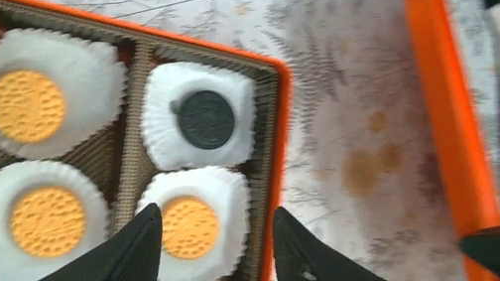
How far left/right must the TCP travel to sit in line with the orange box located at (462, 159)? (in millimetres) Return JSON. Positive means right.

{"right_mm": 184}

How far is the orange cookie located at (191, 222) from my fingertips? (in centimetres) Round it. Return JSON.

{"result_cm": 18}

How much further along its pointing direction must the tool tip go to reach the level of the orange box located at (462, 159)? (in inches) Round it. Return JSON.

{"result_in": 5}

